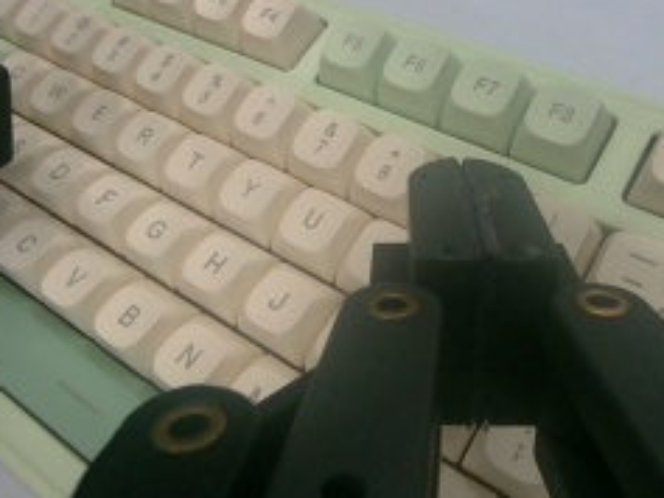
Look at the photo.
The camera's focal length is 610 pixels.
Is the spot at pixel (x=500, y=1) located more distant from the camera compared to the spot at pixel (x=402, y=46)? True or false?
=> True
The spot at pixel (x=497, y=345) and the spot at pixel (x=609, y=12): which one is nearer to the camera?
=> The spot at pixel (x=497, y=345)
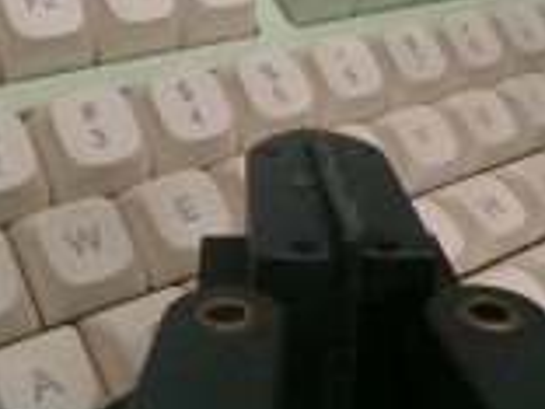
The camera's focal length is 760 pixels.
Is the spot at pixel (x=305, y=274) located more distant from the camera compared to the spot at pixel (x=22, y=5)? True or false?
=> False
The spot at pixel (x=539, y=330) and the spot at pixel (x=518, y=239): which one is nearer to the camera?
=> The spot at pixel (x=539, y=330)
